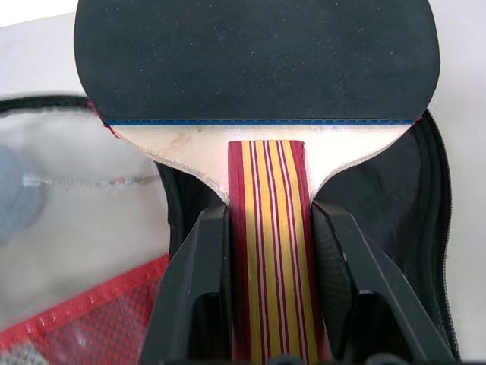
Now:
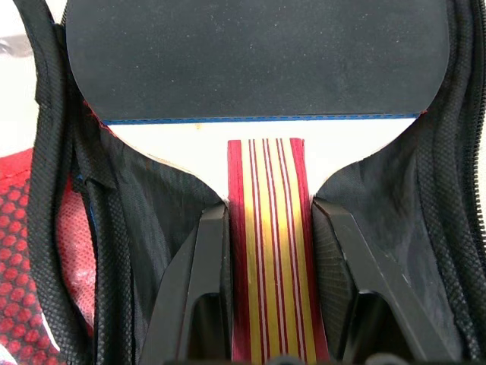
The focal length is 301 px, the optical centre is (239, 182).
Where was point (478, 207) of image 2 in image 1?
[445, 277]
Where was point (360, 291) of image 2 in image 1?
on the gripper
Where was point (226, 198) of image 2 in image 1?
moved
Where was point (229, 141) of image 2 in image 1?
moved
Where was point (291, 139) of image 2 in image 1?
moved
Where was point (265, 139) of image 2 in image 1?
moved
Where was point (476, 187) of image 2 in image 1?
[443, 263]
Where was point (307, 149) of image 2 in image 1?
moved
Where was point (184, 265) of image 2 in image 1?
on the gripper
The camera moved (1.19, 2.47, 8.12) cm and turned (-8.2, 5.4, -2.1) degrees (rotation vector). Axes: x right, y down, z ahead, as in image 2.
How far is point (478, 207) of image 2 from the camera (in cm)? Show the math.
Same point in image 1: (445, 277)
Lens distortion: small
Corrected for the turn = (445, 277) rotated by (8.2, -5.4, 2.1) degrees = (397, 234)
Disparity in x = 397 - 478 = -81 px
Pixels from centre = 397 - 239 = 158 px
Depth = (focal length * move right - pixels from centre * move ahead) / disparity = (301 * 1.19 - 158 * 8.12) / (-81) = (358.19 - 1282.96) / (-81) = -924.77 / (-81) = 11.4 cm
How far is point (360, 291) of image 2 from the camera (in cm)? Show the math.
Same point in image 1: it moves with the camera, so can't triangulate
Depth by eye: about 5.8 cm
